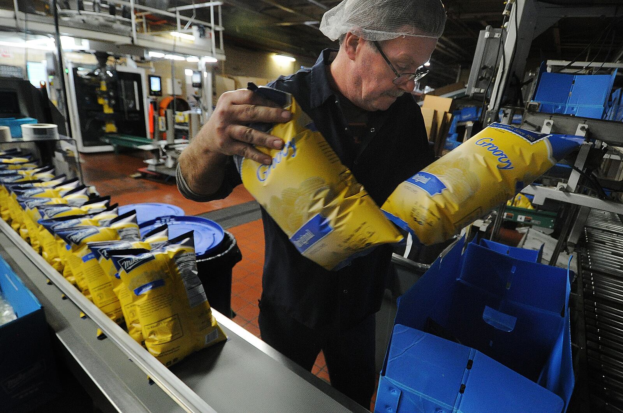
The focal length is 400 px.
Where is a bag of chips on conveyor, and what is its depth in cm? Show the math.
Pixel: (475, 179)
Opposite edges: (392, 220), (579, 136)
Size in the image = sqrt((579 - 392)^2 + (220 - 136)^2) = 205 px
True size: about 45.2 cm
Distance = focal length * true size / size in the image = 400 * 45.2 / 205 = 88.2 cm
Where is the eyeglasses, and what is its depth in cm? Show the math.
Pixel: (402, 75)
Opposite edges: (372, 42), (419, 79)
Size in the image = sqrt((419 - 372)^2 + (79 - 42)^2) = 60 px
True size: about 15.1 cm
Distance = focal length * true size / size in the image = 400 * 15.1 / 60 = 100.7 cm
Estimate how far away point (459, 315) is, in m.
1.338
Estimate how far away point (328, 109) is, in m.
1.119
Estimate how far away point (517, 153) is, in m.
0.926
